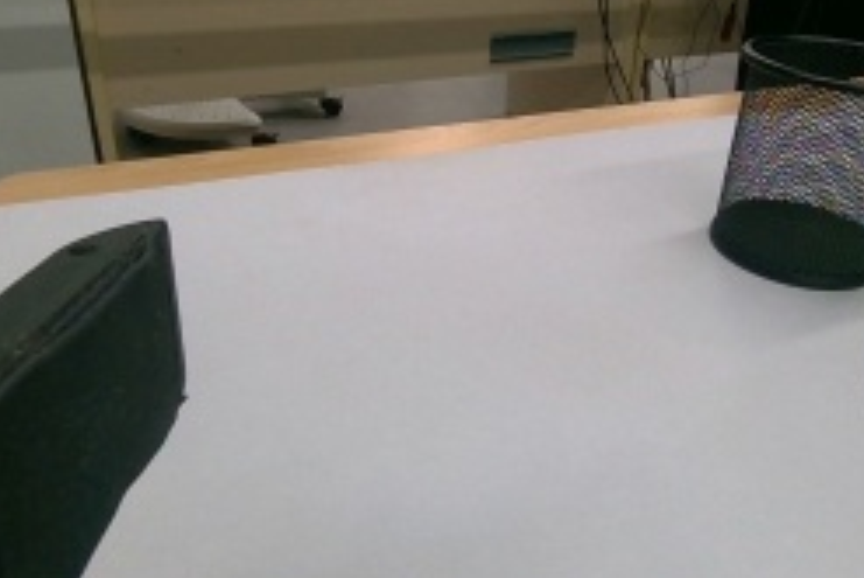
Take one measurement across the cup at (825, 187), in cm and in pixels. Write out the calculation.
Physical size ≈ 12.4 cm
Edges: (808, 284), (851, 42)
Size in pixels = √((851 - 808)² + (284 - 42)²) = 246 px
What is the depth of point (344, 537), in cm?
21.9
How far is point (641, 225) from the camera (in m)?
0.404
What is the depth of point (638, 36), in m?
1.761
